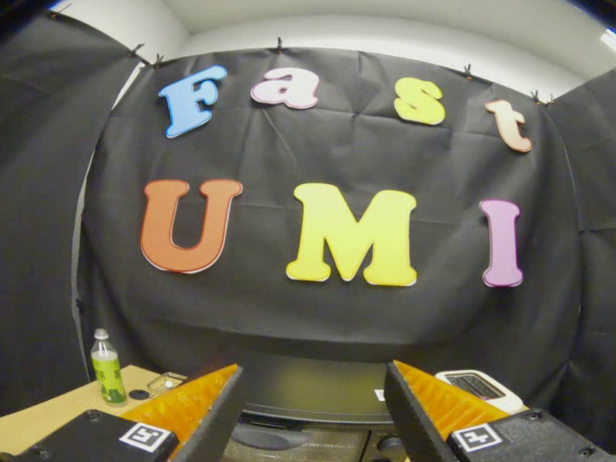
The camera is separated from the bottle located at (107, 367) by 38.6 centimeters.
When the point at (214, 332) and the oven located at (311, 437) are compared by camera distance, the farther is the point at (214, 332).
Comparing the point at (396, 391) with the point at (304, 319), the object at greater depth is the point at (304, 319).
